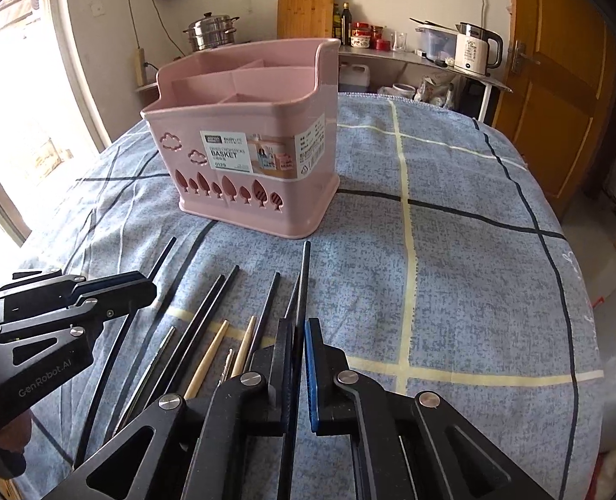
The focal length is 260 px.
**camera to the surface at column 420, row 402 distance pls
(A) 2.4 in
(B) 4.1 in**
A

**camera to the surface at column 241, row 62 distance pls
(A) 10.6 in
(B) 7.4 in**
B

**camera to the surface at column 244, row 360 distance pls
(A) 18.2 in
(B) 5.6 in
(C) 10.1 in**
B

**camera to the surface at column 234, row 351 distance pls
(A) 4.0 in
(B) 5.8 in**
B

